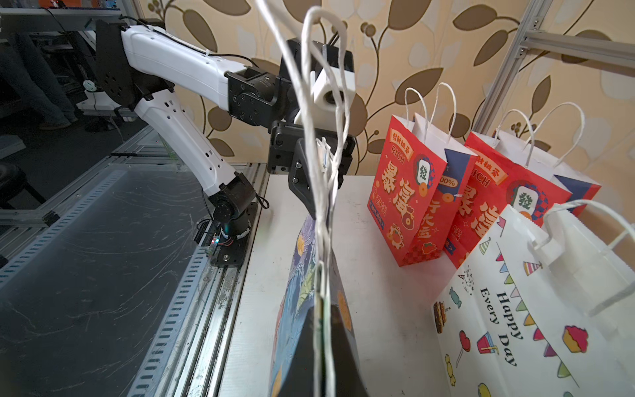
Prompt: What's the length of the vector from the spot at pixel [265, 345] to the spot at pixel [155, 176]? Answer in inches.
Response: 25.4in

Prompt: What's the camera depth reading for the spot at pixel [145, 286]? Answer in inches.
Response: 18.1in

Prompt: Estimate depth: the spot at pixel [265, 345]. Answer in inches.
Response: 15.5in

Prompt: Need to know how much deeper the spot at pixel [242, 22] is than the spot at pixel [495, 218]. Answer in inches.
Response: 6.5in

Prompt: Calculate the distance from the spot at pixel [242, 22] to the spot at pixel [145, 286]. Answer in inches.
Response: 25.1in

